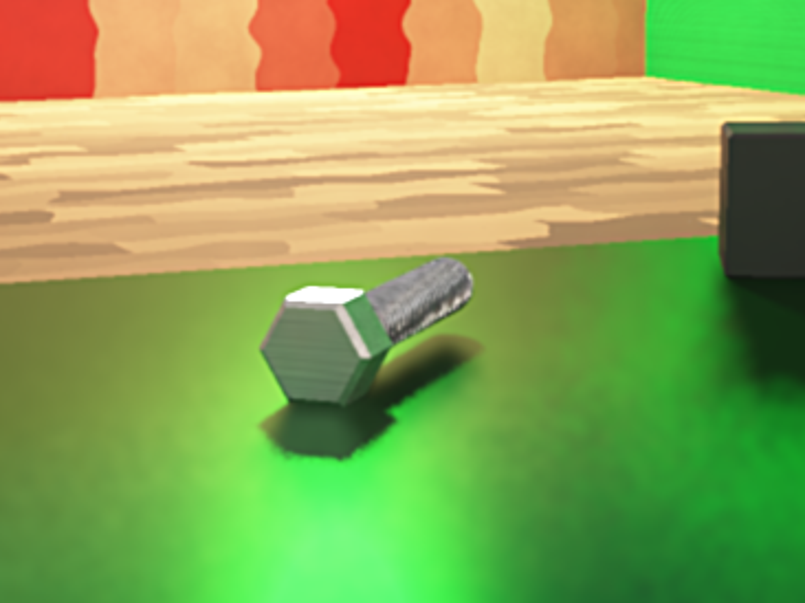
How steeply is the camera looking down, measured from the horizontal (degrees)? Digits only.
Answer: 11
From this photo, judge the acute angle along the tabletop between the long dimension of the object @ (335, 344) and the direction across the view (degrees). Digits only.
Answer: 68
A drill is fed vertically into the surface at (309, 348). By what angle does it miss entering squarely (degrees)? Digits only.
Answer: 90
